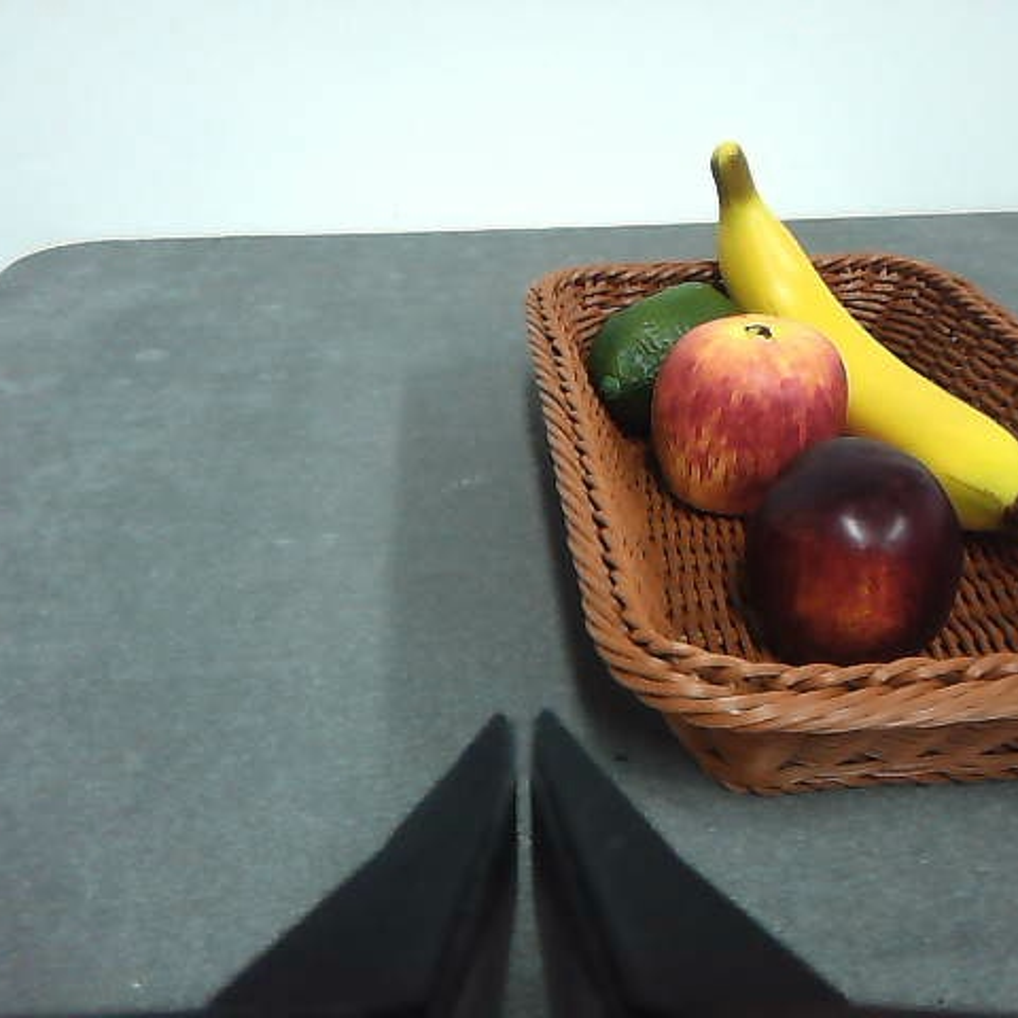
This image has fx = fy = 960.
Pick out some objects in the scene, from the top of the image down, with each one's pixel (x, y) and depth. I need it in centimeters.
- green avocado: [626, 355], 39.3 cm
- red yellow apple: [736, 399], 32.5 cm
- dark red apple: [855, 552], 26.5 cm

